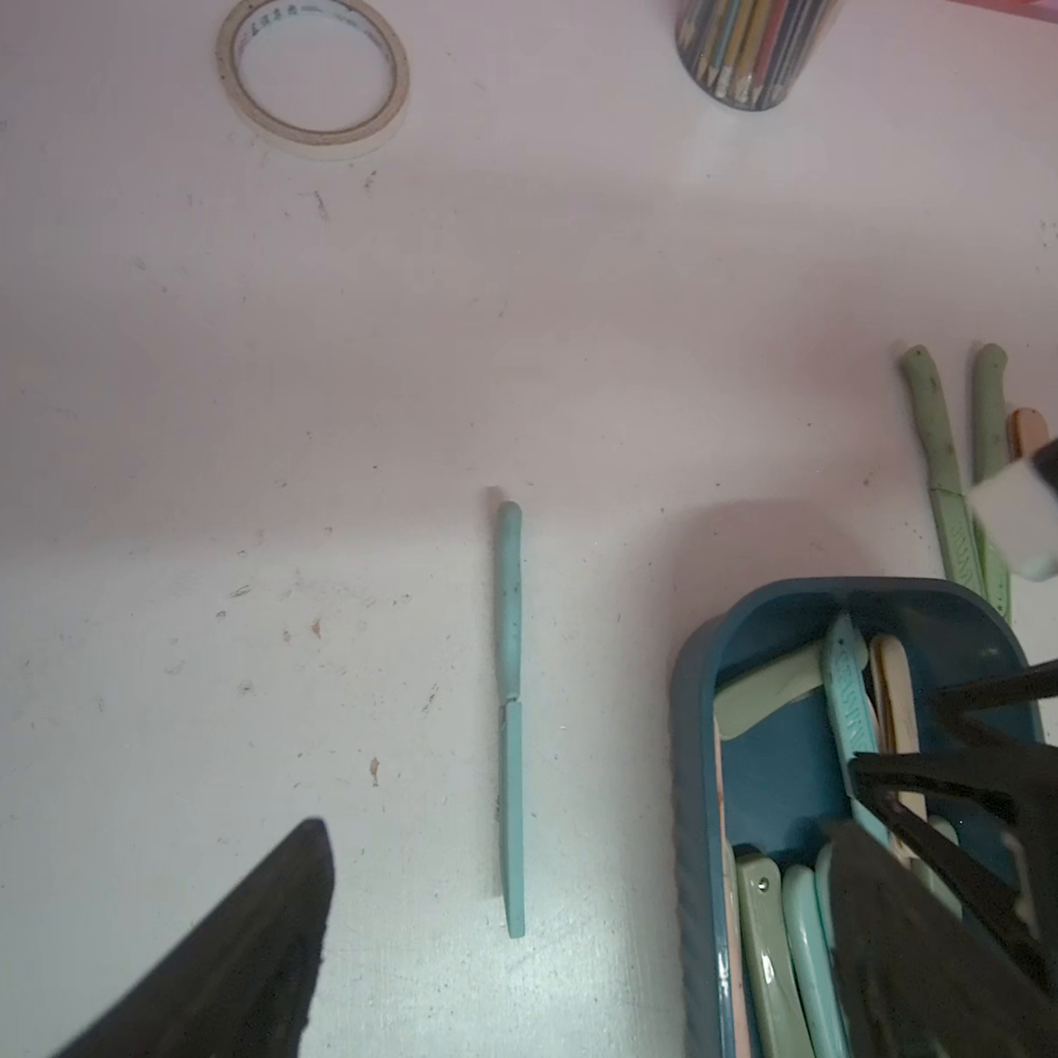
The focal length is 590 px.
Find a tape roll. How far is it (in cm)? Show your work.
Location: (337, 145)
Opposite edges: (221, 80), (408, 80)
Size in pixels = 408 − 221 = 187 px
True size ≈ 9.0 cm
Depth = focal length × true size ÷ size in pixels = 590 × 9.0 ÷ 187 = 28.4 cm
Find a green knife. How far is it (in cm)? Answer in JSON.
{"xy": [960, 560], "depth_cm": 34.0}
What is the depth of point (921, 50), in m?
0.428
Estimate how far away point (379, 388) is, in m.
0.285
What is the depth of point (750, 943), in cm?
26.5
